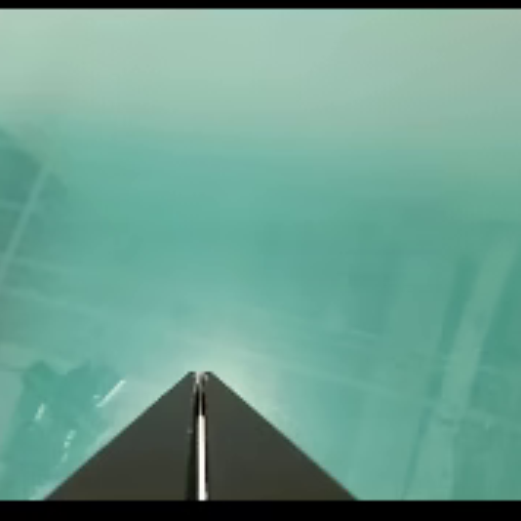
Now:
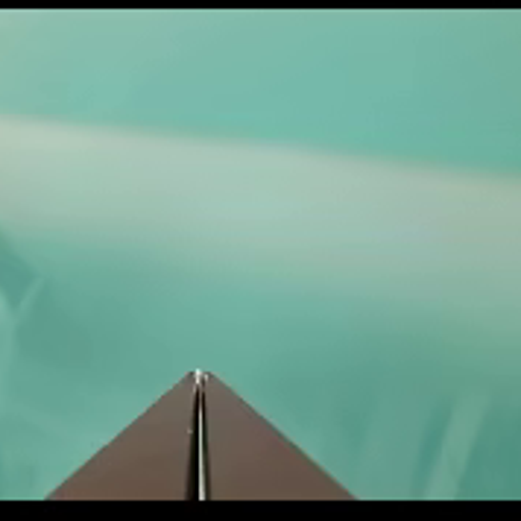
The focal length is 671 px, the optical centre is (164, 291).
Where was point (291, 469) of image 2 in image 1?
on the gripper
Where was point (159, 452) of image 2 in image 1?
on the gripper
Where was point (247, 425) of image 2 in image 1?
on the gripper
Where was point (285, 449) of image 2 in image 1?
on the gripper
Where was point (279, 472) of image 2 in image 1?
on the gripper
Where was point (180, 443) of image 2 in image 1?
on the gripper
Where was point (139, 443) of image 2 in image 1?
on the gripper
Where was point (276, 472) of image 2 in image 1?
on the gripper
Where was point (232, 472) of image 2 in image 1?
on the gripper
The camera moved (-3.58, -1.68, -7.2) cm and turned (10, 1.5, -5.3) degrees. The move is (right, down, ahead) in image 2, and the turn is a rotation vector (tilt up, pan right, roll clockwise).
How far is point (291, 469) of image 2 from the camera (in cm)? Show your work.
Match in image 1: it moves with the camera, so can't triangulate
Estimated depth ≈ 11.3 cm
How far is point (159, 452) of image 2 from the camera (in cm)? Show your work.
Match in image 1: it moves with the camera, so can't triangulate
Estimated depth ≈ 12.1 cm
